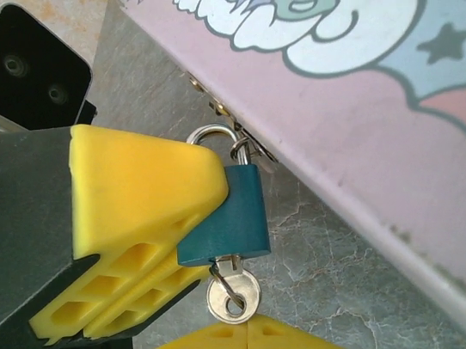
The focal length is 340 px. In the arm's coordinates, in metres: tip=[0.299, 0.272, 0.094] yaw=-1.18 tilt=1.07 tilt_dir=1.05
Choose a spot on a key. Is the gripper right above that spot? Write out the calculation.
Key: at (234, 297)
Where the gripper would land: (384, 323)
Gap right in the image ≈ 0.003 m
Gap up in the image ≈ 0.008 m
Image right, in the arm's axes = (cos(yaw), sin(yaw)) = (cos(-1.18), sin(-1.18)) = (0.381, -0.925)
Image up, in the arm's axes = (-sin(yaw), cos(yaw)) = (0.925, 0.381)
Move = gap right * image right + gap up * image up = 0.003 * (0.381, -0.925) + 0.008 * (0.925, 0.381) = (0.009, 0.000) m
New position = tip + move = (0.299, 0.272) + (0.009, 0.000) = (0.308, 0.272) m
Distance to move = sqrt(0.009^2 + 0.000^2) = 0.009 m
Lined up (within 0.02 m)? 0.009 < 0.02, so yes
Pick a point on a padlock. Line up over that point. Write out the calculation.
Padlock: at (229, 219)
Where the gripper would land: (384, 323)
Gap right in the image ≈ 0.008 m (measured parallel to the ground, though from here the point appears left of the landing spot)
Gap up in the image ≈ 0.027 m
Image right, in the arm's axes = (cos(yaw), sin(yaw)) = (cos(-1.18), sin(-1.18)) = (0.381, -0.925)
Image up, in the arm's axes = (-sin(yaw), cos(yaw)) = (0.925, 0.381)
Move = gap right * image right + gap up * image up = 0.008 * (0.381, -0.925) + 0.027 * (0.925, 0.381) = (0.028, 0.003) m
New position = tip + move = (0.299, 0.272) + (0.028, 0.003) = (0.327, 0.275) m
Distance to move = sqrt(0.028^2 + 0.003^2) = 0.028 m
Lined up already (within 0.02 m)? 0.028 >= 0.02, so no
